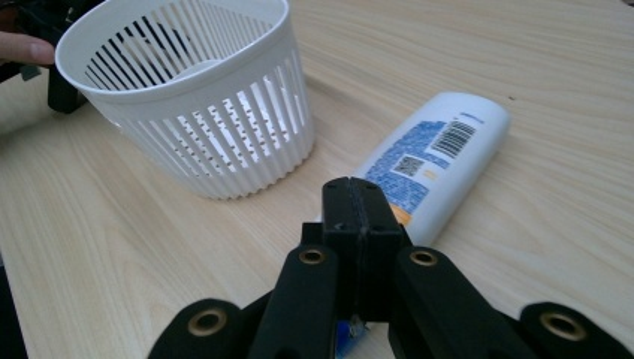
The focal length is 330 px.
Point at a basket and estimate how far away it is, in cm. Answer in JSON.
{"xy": [183, 66], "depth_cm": 28.5}
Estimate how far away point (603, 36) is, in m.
0.259
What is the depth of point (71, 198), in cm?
26.6
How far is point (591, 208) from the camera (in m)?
0.178
